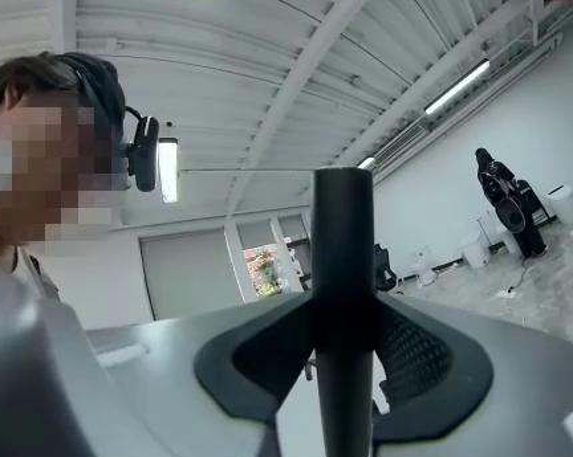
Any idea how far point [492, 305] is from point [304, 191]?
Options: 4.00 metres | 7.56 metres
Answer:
4.00 metres
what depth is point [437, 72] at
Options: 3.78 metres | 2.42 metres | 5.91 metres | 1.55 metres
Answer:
1.55 metres
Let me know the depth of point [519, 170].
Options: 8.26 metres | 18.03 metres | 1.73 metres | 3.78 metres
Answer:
1.73 metres
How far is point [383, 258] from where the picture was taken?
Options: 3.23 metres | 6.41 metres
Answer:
3.23 metres
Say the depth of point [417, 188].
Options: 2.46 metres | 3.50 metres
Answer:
3.50 metres
